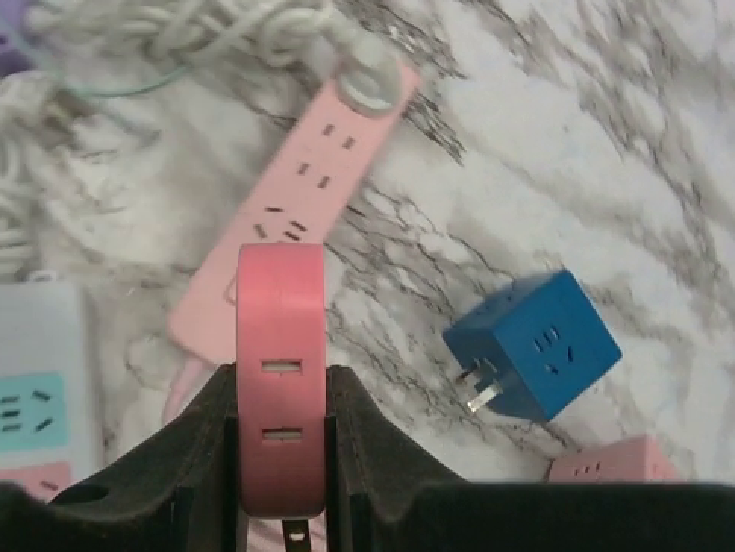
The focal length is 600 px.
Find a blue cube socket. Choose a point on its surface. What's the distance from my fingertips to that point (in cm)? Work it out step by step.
Where the fingertips would meet: pixel (290, 379), depth ≈ 14.9 cm
Blue cube socket: pixel (534, 346), depth ≈ 30.4 cm
Ahead = object depth − fingertip depth = 30.4 − 14.9 = 15.5 cm
Right of the fingertips ≈ 11.9 cm
Down from the fingertips ≈ 0.4 cm
Distance = √(ahead² + right² + down²) = √(15.5² + 11.9² + 0.4²) = 19.5 cm
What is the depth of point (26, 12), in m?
0.293
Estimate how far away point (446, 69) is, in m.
0.375
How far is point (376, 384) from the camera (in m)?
0.345
